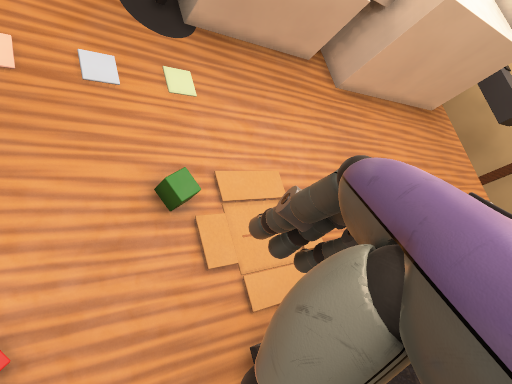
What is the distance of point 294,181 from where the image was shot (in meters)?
0.792

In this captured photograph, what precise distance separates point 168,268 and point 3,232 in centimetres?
21.2

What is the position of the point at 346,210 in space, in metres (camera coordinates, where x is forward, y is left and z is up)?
(0.109, -0.027, -0.006)

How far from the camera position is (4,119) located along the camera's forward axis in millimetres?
489

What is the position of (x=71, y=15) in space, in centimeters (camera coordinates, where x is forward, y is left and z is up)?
(62.0, 31.4, 30.0)

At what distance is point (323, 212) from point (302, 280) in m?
0.061

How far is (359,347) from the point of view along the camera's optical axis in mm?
76

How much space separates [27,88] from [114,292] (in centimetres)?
31.8

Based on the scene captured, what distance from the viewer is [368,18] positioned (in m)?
0.981

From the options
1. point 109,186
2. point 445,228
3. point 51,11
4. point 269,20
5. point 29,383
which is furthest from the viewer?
point 269,20

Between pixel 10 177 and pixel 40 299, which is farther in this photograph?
pixel 10 177

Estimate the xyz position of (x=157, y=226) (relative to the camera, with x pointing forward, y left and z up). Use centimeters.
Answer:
(55.8, 15.1, -5.3)

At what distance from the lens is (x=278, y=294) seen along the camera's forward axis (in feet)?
2.079

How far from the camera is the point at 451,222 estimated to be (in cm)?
7.5

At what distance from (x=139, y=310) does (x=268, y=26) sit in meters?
0.692

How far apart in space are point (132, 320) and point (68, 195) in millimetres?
190

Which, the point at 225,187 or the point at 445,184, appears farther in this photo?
the point at 225,187

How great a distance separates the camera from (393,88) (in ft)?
3.880

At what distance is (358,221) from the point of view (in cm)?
10.1

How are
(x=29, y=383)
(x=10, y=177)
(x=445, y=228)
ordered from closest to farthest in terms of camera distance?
(x=445, y=228) → (x=29, y=383) → (x=10, y=177)

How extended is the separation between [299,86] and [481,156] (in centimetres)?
241.3

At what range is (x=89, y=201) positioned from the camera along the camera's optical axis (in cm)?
51.2

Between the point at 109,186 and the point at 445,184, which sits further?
the point at 109,186
